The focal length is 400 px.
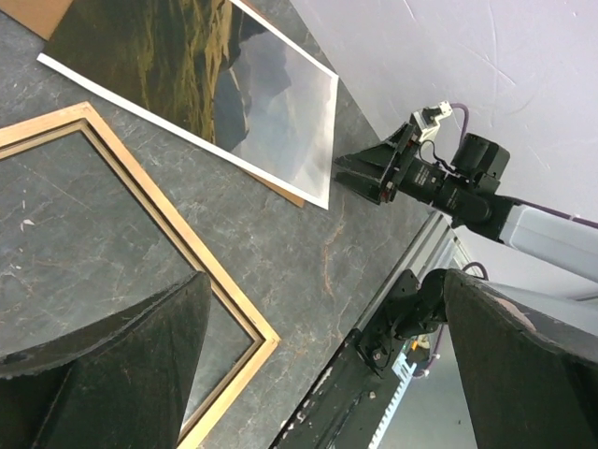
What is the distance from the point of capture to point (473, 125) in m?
0.715

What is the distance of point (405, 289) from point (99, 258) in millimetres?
462

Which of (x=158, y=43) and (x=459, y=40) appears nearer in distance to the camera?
(x=158, y=43)

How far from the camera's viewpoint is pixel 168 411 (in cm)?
11.2

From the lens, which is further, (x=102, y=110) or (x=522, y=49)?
(x=522, y=49)

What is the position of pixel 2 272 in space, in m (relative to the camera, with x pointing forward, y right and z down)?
(0.358, -0.249, 0.041)

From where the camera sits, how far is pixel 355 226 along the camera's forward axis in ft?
2.164

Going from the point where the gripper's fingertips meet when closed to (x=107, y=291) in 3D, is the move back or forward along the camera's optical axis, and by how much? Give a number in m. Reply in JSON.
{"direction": "forward", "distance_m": 0.254}

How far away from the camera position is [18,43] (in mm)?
428

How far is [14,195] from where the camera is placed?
383mm

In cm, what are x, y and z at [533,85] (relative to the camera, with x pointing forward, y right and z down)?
(63.0, 38.5, -22.8)

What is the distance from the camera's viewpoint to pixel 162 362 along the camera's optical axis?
0.351 ft

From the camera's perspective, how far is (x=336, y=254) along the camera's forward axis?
2.009 ft

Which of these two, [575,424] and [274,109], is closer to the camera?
[575,424]

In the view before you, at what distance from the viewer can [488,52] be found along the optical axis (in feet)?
2.118

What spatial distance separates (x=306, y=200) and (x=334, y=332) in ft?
0.641

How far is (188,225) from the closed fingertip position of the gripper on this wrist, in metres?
0.335

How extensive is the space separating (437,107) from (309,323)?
37.4cm

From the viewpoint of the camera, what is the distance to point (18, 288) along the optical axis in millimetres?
361

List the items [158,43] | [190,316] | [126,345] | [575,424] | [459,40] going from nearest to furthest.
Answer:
[575,424], [126,345], [190,316], [158,43], [459,40]

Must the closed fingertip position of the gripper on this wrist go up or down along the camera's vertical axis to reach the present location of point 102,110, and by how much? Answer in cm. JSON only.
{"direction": "up", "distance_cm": 14.3}

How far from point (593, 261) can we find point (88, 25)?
62.2cm

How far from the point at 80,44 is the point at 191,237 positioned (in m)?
0.246

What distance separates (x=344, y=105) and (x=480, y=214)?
0.360 m

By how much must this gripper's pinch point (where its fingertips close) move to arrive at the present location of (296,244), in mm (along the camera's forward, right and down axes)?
(421, -12, 9)

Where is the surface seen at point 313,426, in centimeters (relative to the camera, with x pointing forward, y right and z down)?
(48.6, 1.8, 24.4)

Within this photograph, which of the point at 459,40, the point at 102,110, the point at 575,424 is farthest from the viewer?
the point at 459,40
